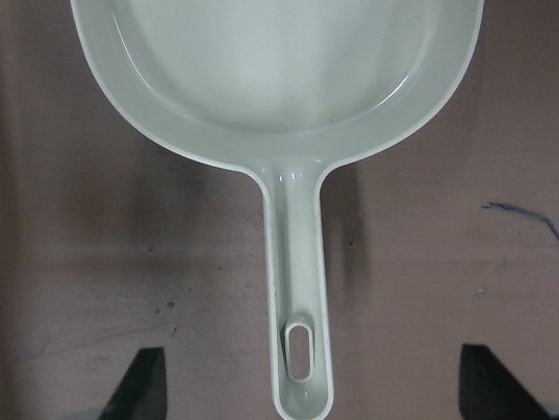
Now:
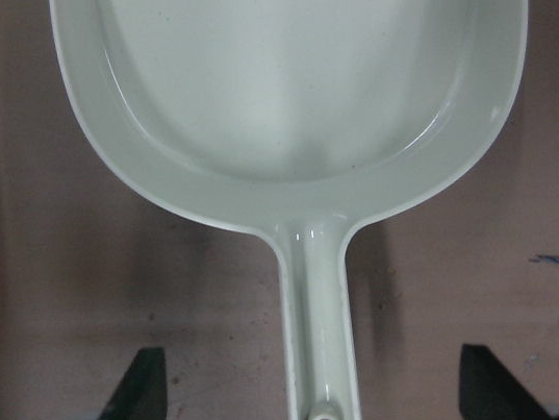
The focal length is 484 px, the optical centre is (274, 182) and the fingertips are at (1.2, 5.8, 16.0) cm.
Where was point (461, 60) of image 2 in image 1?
[428, 29]
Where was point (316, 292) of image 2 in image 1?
[295, 223]
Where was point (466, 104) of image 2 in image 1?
[430, 68]
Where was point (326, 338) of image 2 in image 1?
[301, 260]
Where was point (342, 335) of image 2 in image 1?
[316, 257]
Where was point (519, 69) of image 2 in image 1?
[474, 38]
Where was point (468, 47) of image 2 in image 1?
[435, 17]
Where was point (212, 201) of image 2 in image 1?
[208, 146]
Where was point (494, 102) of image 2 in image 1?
[453, 68]
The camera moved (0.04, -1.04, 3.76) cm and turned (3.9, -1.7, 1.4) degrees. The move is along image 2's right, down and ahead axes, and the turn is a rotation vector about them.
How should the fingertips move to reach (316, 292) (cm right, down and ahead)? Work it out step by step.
Same point in image 1: (295, 223)
Lens distortion: small
With the camera's turn undone = (295, 223) rotated by (-3.9, 1.7, -1.4) degrees = (311, 256)
Shift in y = 256 - 292 = -36 px
Pixels from centre = 256 - 182 = 74 px
Depth = (focal length · move down - pixels from centre · move ahead) / shift = (484 · (-1.04) - 74 · 3.76) / (-36) = (-503.36 - 278.24) / (-36) = -781.6 / (-36) = 21.7 cm
Right of the camera = (x - centre x) · depth / focal length = (316 - 274) · 21.7 / 484 = 1.9 cm
Down from the camera = (y - centre y) · depth / focal length = (292 - 182) · 21.7 / 484 = 4.9 cm
Offset = (right, down, depth) - fingertips = (1.9, 4.9, 21.7) - (1.2, 5.8, 16.0) = (0.7, -0.9, 5.7) cm
Between the fingers? no
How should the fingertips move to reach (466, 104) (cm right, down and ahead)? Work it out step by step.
Same point in image 1: (430, 68)
Lens distortion: small
With the camera's turn undone = (430, 68) rotated by (-3.9, 1.7, -1.4) degrees = (441, 97)
Shift in x = 441 - 466 = -25 px
Pixels from centre = 441 - 274 = 167 px
Depth = (focal length · move right - pixels from centre · move ahead) / shift = (484 · 0.04 - 167 · 3.76) / (-25) = (19.36 - 627.92) / (-25) = -608.56 / (-25) = 24.3 cm
Right of the camera = (x - centre x) · depth / focal length = (466 - 274) · 24.3 / 484 = 9.6 cm
Down from the camera = (y - centre y) · depth / focal length = (104 - 182) · 24.3 / 484 = -3.9 cm
Offset = (right, down, depth) - fingertips = (9.6, -3.9, 24.3) - (1.2, 5.8, 16.0) = (8.4, -9.7, 8.3) cm
Between the fingers? no
